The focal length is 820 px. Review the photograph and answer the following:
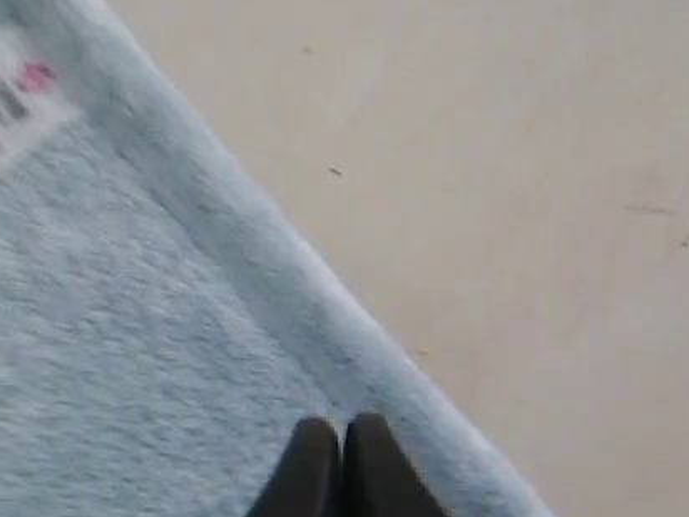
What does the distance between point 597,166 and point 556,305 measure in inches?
1.54

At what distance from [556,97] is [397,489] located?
0.157 meters

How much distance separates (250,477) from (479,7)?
144 millimetres

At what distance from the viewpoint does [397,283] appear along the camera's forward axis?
0.224m

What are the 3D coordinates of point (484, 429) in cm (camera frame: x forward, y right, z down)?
(21.4, 3.6, 4.4)

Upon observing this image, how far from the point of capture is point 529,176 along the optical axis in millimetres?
223

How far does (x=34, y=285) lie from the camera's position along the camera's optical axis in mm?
239

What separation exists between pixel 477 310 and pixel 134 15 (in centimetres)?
13.3

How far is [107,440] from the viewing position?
0.753ft

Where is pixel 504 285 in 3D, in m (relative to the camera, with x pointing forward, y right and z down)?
(0.220, 0.043, 0.007)

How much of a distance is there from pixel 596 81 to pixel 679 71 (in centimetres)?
2.2

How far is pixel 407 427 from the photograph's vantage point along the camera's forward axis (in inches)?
8.54

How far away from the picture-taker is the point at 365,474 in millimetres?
98

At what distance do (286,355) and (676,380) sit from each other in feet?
0.333

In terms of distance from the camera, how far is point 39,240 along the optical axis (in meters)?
0.240

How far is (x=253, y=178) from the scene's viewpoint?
233 millimetres

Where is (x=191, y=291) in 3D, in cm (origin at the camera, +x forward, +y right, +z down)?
(23.1, -4.3, 0.9)

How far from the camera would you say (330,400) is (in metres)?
0.222
